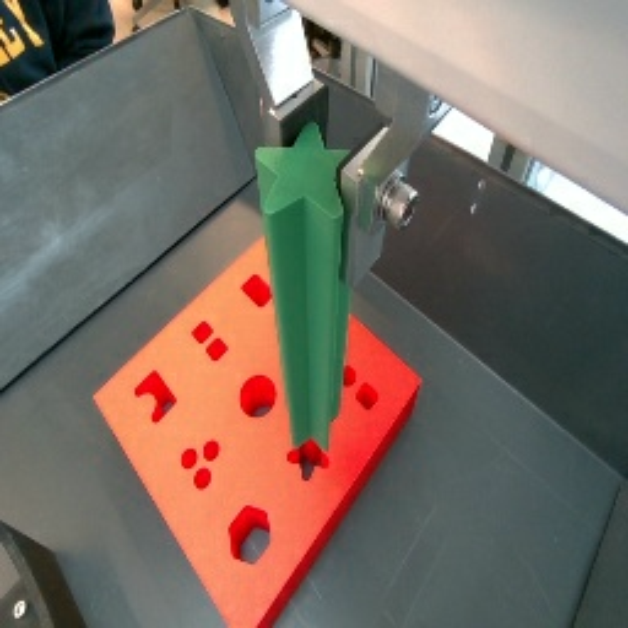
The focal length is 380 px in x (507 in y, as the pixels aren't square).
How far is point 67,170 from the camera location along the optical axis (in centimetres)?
46.4

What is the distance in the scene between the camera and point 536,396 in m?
0.40

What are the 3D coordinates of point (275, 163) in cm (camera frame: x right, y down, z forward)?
(-1.0, -3.8, 12.8)

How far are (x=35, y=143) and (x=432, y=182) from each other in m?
0.46

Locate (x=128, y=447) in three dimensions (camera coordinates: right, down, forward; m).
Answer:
(-0.163, 0.092, 0.348)

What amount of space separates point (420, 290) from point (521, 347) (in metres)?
0.12

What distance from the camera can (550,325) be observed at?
36.1cm

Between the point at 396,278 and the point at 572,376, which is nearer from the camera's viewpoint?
the point at 572,376

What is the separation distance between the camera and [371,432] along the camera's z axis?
1.140ft

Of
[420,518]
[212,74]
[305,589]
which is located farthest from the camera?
[212,74]

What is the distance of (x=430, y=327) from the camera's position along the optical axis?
18.10 inches

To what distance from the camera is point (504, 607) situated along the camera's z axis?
321 mm

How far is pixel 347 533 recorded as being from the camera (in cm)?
35.4

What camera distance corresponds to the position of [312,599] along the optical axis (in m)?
0.33

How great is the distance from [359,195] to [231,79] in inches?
20.32

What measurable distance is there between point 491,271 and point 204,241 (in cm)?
36.8

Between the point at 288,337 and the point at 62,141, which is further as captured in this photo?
the point at 62,141
